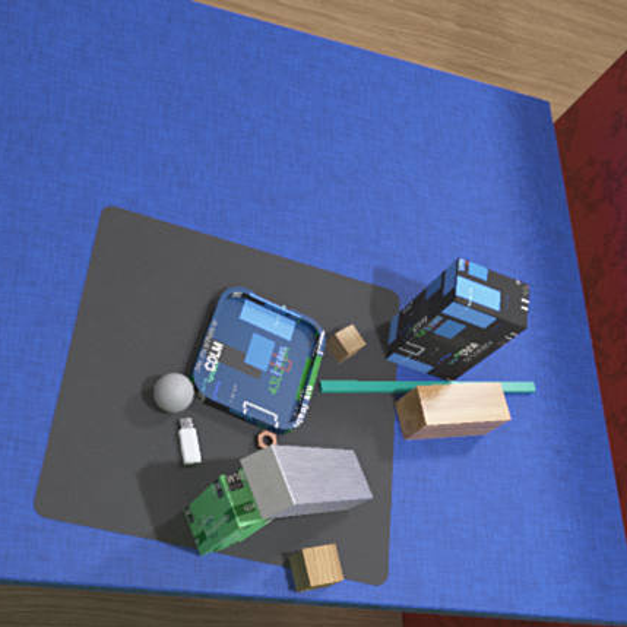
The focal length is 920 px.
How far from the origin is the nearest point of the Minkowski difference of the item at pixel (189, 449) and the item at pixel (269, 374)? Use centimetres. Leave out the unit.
2.4
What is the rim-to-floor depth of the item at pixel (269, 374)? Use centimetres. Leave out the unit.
1.2
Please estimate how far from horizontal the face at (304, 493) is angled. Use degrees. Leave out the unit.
42
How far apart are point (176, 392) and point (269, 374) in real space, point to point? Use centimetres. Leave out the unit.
12.6
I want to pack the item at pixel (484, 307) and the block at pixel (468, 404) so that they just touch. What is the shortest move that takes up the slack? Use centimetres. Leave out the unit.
2.1
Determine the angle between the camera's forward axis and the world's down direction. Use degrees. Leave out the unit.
36
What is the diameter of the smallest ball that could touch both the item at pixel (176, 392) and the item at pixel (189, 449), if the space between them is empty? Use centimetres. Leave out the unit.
0.8
